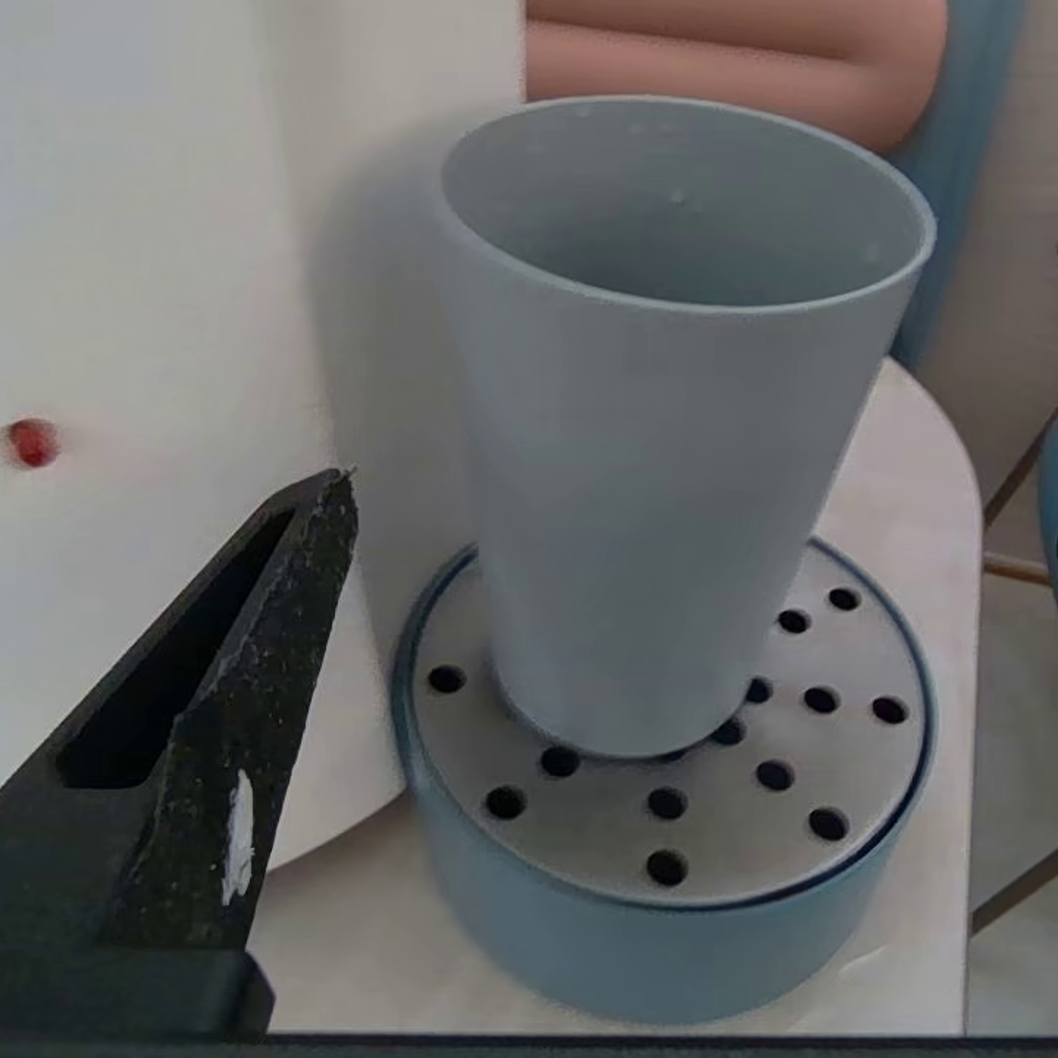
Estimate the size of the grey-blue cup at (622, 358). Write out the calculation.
Actual span: about 12.0 cm
Opposite edges: (495, 663), (728, 106)
Span in the image = sqrt((728 - 495)^2 + (663 - 106)^2) = 604 px
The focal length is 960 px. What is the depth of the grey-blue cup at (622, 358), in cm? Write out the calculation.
Depth = focal length * actual span / span in the image = 960 * 12.0 / 604 = 19.1 cm
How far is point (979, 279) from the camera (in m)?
0.976
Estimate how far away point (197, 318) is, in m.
0.138
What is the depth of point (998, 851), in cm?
100.9
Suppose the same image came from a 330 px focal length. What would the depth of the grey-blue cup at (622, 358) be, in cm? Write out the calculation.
Depth = focal length * actual span / span in the image = 330 * 12.0 / 604 = 6.6 cm
